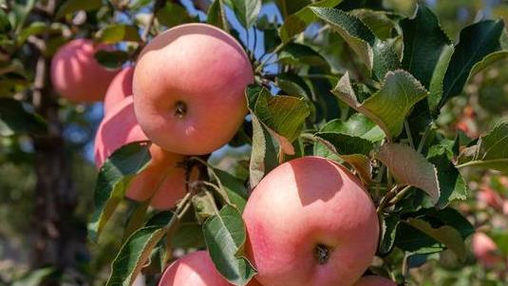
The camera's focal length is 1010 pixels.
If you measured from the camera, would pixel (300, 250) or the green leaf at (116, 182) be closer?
pixel (300, 250)
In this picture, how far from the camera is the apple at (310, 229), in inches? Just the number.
20.8
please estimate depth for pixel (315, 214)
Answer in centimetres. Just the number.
52.6
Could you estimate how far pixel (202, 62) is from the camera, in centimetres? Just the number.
58.0
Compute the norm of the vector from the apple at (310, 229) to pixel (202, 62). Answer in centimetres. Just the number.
12.4
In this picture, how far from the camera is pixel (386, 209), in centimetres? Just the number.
58.6
